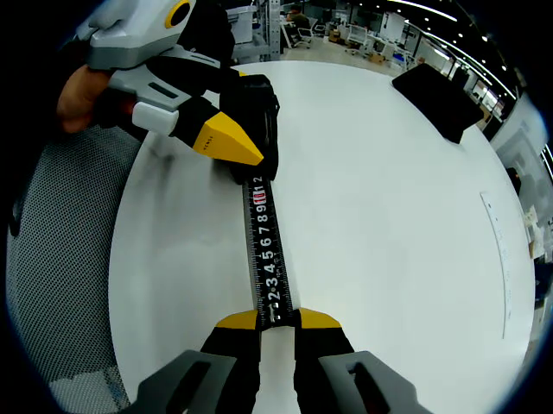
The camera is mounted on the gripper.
**Question:** the tape measure @ [268, 266] broader than 1.7 in
Return a boolean.
**Answer:** false

**Question:** How far is the tape measure @ [268, 266] from me, looking through this camera? [inches] Number only.
**Answer:** 4.6

